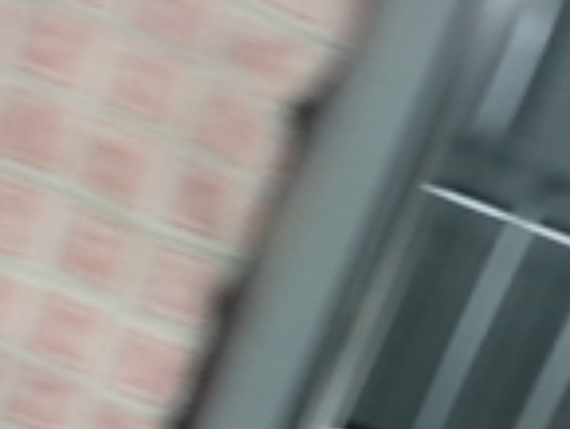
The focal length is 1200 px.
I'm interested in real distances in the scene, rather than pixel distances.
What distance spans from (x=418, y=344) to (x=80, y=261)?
126 millimetres

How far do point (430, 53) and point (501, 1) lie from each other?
0.061ft

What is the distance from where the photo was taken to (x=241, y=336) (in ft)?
0.949

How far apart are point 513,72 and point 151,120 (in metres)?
0.100

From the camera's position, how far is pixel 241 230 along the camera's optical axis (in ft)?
0.995

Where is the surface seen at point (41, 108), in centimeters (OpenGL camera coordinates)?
(-5.8, 2.5, -29.1)

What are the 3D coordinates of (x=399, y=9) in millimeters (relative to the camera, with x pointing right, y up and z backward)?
(24, 44, -258)

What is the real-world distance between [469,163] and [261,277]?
98mm

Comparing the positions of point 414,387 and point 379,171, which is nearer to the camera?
point 379,171

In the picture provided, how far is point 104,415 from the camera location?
30.7cm

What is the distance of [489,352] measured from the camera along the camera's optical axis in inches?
14.91

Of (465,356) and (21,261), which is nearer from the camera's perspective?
(21,261)

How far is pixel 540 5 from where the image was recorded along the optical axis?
319 mm

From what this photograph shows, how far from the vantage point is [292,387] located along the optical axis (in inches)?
11.26

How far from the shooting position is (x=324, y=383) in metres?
0.285

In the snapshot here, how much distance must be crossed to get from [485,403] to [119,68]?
0.559 ft

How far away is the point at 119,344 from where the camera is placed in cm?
30.0

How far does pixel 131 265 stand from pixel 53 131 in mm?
37

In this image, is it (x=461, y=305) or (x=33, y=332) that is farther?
(x=461, y=305)

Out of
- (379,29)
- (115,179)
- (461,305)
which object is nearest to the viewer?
(379,29)

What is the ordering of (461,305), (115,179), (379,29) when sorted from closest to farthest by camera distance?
(379,29)
(115,179)
(461,305)

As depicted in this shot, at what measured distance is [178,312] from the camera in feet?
0.976

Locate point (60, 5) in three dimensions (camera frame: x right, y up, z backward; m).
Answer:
(-0.052, 0.048, -0.283)
